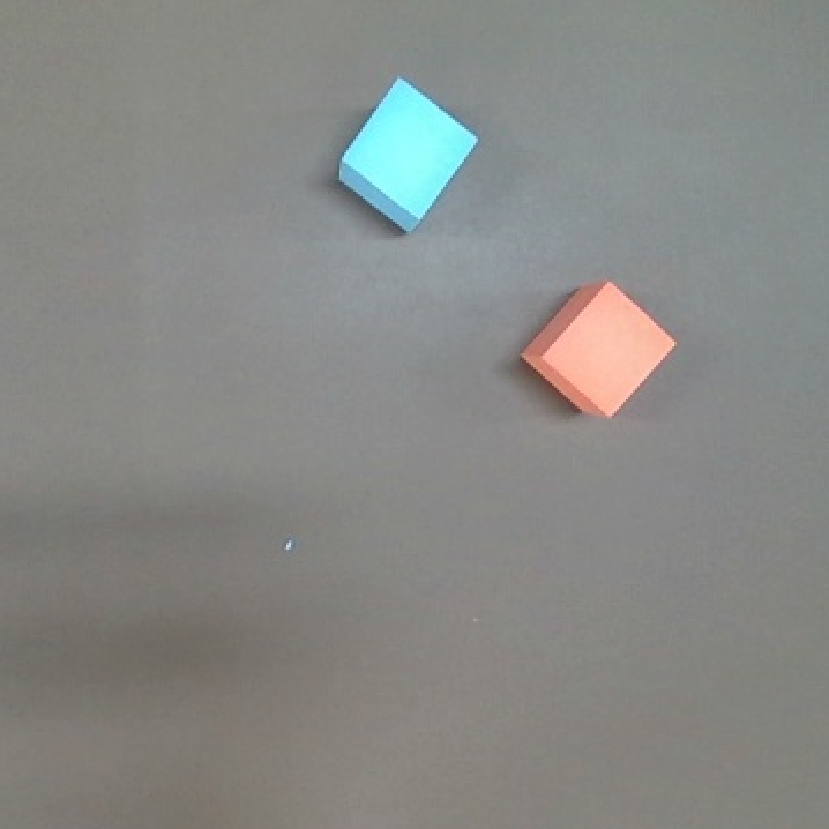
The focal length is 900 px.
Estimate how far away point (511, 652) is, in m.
0.656
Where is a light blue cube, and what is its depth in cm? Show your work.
Position in the image: (409, 148)
Edge pixels: (370, 202), (438, 109)
Size in pixels = sqrt((438 - 370)^2 + (202 - 109)^2) = 115 px
Physical size ≈ 6.6 cm
Distance = focal length * physical size / size in pixels = 900 * 6.6 / 115 = 51.7 cm
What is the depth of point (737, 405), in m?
0.617
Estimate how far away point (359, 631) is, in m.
0.656
